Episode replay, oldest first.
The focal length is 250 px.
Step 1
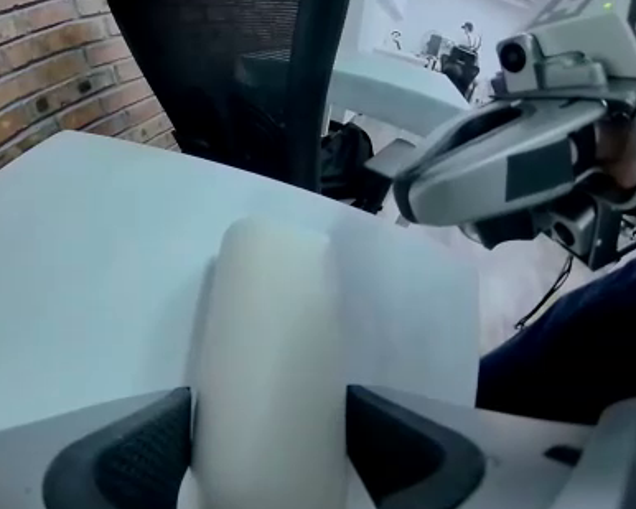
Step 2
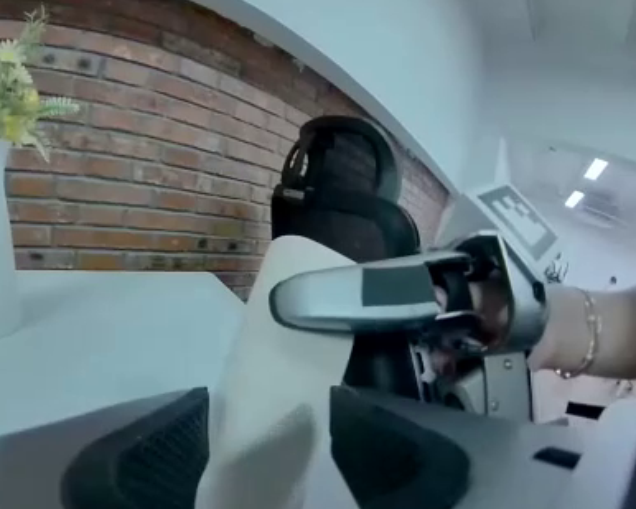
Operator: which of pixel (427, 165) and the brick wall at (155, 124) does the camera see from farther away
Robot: Pixel (427, 165)
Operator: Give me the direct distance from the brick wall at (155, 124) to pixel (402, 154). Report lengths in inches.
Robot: 51.7 inches
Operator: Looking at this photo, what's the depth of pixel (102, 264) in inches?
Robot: 19.6 inches
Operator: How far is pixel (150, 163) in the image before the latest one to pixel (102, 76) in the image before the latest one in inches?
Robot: 18.9 inches
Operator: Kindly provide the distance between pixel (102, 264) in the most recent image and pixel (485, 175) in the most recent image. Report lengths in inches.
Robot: 109.1 inches
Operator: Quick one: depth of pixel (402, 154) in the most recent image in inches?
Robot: 56.1 inches
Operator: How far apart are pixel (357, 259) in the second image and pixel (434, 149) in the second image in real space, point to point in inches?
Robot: 51.5 inches
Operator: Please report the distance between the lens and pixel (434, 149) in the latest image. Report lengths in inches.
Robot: 55.4 inches
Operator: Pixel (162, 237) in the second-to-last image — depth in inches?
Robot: 6.3 inches
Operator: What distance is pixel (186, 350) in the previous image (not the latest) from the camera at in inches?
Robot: 4.5 inches
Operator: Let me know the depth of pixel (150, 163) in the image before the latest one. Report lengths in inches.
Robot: 8.7 inches
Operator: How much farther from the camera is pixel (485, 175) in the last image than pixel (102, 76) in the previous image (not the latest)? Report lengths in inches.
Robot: 68.8 inches
